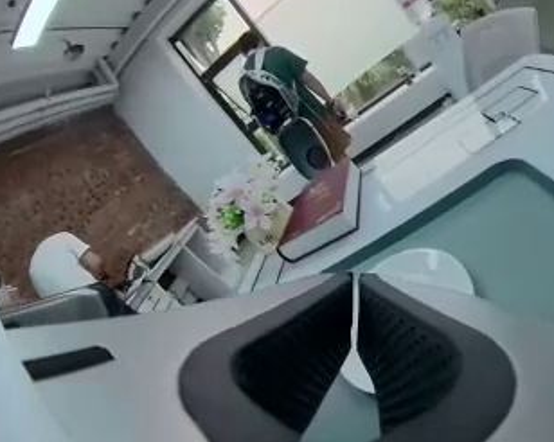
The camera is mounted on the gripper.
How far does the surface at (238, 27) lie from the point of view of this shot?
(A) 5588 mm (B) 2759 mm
B
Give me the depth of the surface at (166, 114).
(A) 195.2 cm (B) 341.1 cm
B
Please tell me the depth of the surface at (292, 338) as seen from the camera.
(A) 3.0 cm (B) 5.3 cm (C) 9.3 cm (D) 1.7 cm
C
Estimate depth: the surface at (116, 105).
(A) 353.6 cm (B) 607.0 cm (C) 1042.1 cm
A
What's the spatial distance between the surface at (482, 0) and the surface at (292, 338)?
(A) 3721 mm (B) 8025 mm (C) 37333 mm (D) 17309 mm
A
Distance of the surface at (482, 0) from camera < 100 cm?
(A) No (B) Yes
A
